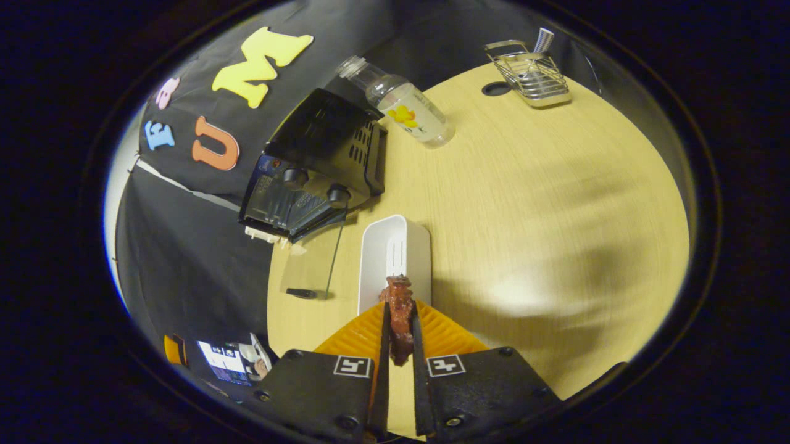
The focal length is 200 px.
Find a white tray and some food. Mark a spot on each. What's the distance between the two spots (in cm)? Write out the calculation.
White tray: pixel (396, 241), depth ≈ 23.8 cm
Food: pixel (396, 293), depth ≈ 12.5 cm
Difference in the image plane ≈ 3.1 cm
Depth difference = 23.8 − 12.5 = 11.3 cm
Total distance = √(difference in the image plane² + depth difference²) = √(3.1² + 11.3²) = 11.7 cm
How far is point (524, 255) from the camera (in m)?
0.148
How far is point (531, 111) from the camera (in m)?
0.171
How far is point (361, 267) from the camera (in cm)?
20.9
